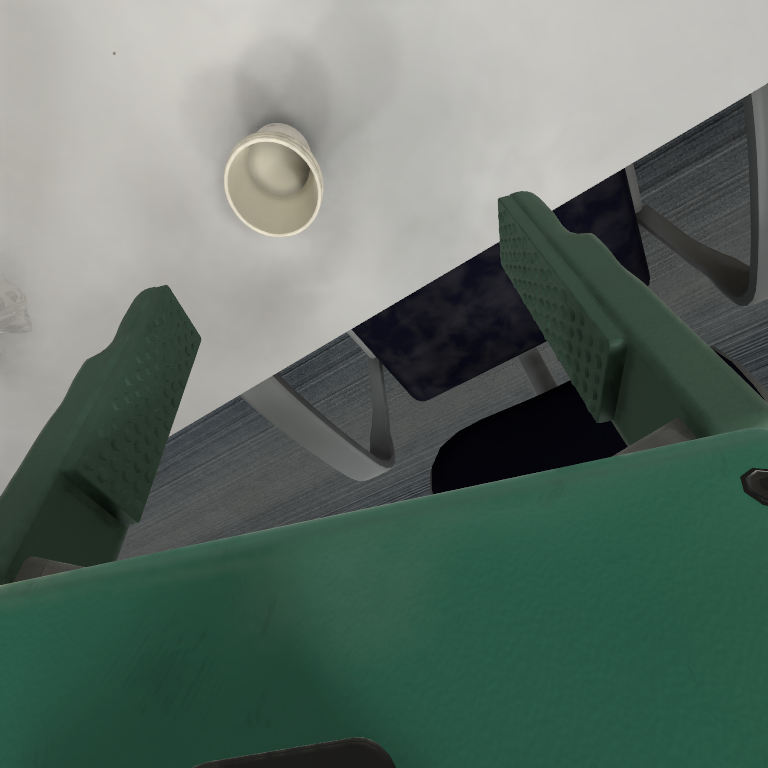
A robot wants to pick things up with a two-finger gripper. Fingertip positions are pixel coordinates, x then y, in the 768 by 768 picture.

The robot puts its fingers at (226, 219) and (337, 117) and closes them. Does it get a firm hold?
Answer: Yes

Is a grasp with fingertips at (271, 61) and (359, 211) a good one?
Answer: No

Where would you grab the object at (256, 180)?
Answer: [[211, 148], [339, 191]]

